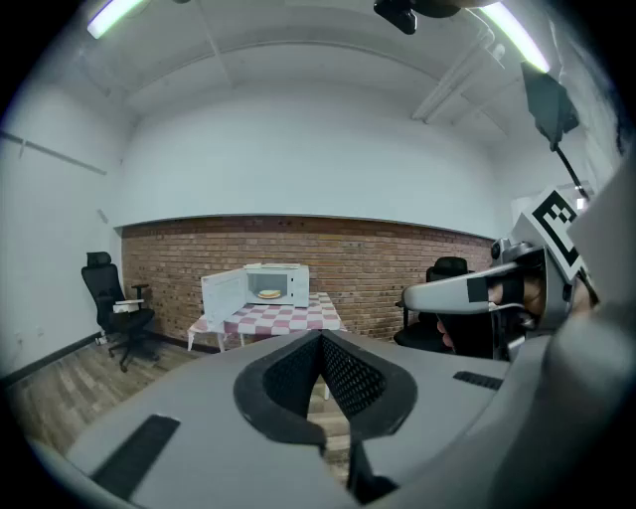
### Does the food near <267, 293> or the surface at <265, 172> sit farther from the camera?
surface at <265, 172>

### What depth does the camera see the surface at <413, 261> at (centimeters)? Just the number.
141.9

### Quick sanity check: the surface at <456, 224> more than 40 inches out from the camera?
yes

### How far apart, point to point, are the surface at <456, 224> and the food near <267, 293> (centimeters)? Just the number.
204.2

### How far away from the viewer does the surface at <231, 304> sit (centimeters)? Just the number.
75.4

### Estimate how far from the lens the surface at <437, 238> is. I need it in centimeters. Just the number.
144.1

